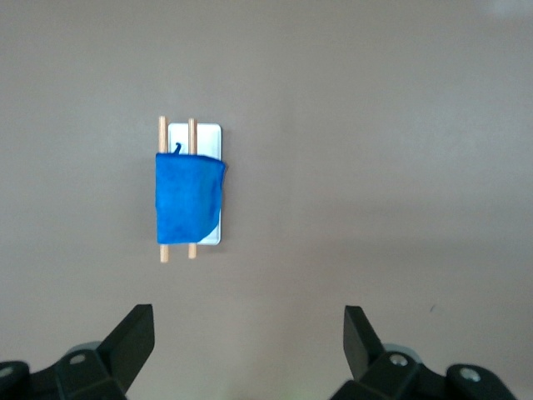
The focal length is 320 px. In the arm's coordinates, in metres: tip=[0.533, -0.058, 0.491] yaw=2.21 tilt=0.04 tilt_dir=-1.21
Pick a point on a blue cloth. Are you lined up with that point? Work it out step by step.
Blue cloth: pixel (189, 181)
Where the gripper would land: (274, 215)
Error right in the image: about -0.137 m
Error up in the image: about 0.073 m
Image right, in the arm's axes = (cos(yaw), sin(yaw)) = (cos(2.21), sin(2.21)) = (-0.597, 0.803)
Image up, in the arm's axes = (-sin(yaw), cos(yaw)) = (-0.803, -0.597)
Move = error right * image right + error up * image up = -0.137 * (-0.597, 0.803) + 0.073 * (-0.803, -0.597) = (0.023, -0.154) m
Goal = tip + move = (0.533, -0.058) + (0.023, -0.154) = (0.556, -0.212) m
Length of the move = sqrt(0.023^2 + (-0.154)^2) = 0.156 m
Lined up (within 0.02 m)? 0.156 >= 0.02, so no
